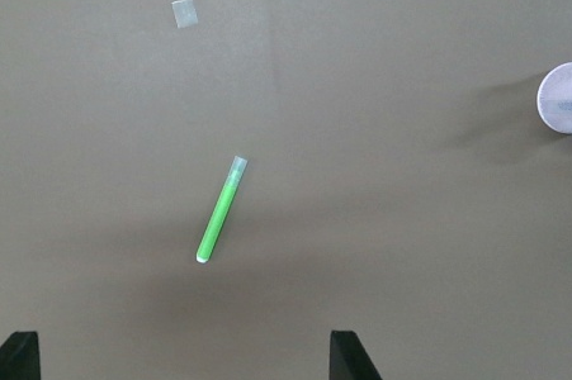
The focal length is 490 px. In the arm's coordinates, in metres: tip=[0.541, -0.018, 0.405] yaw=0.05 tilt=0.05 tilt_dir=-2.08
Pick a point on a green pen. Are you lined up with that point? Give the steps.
Green pen: at (231, 185)
Spot straight below the gripper: (217, 164)
Gap right in the picture ≈ 0.016 m
Gap up in the picture ≈ -0.024 m
Picture right, in the arm's axes = (cos(yaw), sin(yaw)) = (cos(0.05), sin(0.05)) = (0.999, 0.050)
Picture up, in the arm's axes = (-sin(yaw), cos(yaw)) = (-0.050, 0.999)
Move = gap right × picture right + gap up × picture up = 0.016 × (0.999, 0.050) + (-0.024) × (-0.050, 0.999) = (0.017, -0.023) m
New position = tip + move = (0.541, -0.018) + (0.017, -0.023) = (0.558, -0.041) m
Length of the move = √(0.017² + (-0.023)²) = 0.029 m
Lined up (within 0.02 m)? 0.029 ≥ 0.02, so no
